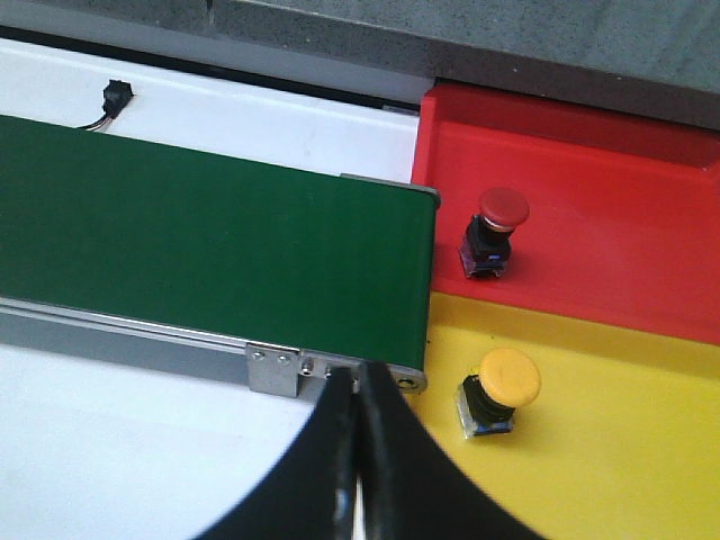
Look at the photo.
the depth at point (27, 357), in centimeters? about 38.9 cm
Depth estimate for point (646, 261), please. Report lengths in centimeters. about 49.3 cm
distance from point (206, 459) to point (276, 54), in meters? about 0.384 m
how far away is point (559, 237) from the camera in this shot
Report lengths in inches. about 19.7 in
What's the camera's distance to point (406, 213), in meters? about 0.409 m
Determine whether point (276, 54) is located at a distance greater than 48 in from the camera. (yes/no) no
